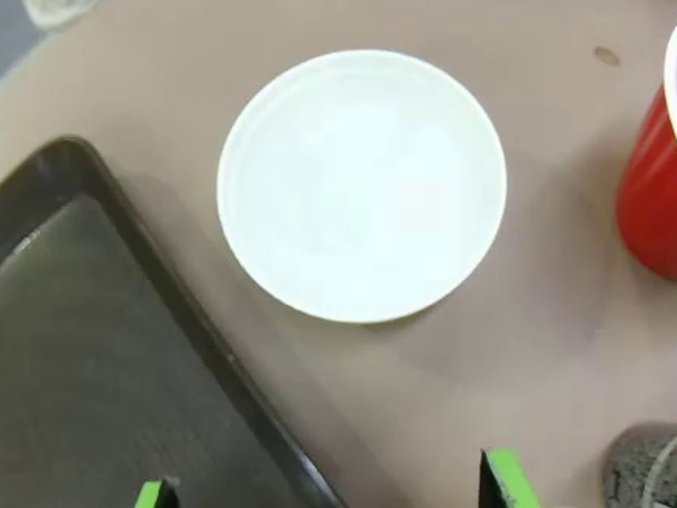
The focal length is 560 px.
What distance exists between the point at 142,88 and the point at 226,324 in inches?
5.19

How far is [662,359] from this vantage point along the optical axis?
241mm

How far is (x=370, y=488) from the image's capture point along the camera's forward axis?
0.22 m

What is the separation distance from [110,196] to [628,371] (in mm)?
256

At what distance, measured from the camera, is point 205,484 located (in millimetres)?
218

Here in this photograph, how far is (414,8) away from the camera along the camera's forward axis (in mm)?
285

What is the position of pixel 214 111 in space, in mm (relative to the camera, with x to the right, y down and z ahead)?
(-61, -71, 266)

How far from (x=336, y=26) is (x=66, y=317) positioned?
0.655ft

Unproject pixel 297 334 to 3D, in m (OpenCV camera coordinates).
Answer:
(-0.017, 0.035, 0.240)

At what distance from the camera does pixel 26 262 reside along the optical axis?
0.24 meters

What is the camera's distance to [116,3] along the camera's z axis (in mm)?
282

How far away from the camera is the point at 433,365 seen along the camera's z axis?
238 mm

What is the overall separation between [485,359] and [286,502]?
10.6cm

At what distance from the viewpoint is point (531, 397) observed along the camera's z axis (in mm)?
235
